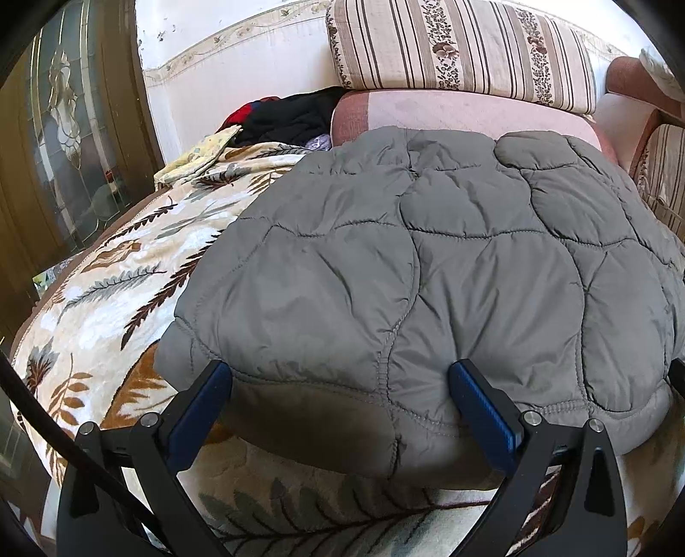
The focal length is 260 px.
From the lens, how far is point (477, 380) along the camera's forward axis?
3.11 inches

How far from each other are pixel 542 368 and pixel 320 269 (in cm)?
10.8

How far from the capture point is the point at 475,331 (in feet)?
0.301

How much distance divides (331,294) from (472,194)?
0.112m

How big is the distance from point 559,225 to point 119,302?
0.439m

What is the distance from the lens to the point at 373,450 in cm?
8.4

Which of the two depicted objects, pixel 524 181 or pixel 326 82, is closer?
pixel 524 181

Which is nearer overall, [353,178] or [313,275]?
[313,275]

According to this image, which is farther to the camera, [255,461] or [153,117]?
[153,117]

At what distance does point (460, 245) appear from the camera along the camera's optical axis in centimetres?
11.7

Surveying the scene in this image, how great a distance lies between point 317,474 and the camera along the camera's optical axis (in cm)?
11.5

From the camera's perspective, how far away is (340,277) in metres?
0.120

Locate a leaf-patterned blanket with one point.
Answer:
[107, 291]

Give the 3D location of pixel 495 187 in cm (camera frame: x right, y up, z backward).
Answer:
(10.6, 6.8, -14.8)

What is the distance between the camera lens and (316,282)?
121 mm

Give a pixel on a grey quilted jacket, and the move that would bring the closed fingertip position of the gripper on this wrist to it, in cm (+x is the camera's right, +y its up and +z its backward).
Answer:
(428, 266), offset (3.9, 4.4, 1.7)

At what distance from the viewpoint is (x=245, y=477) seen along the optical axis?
11.3cm

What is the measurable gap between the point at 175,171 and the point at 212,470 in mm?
804

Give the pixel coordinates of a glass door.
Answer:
(73, 142)

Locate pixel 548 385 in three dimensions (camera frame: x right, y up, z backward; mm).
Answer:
(78, -37, -71)
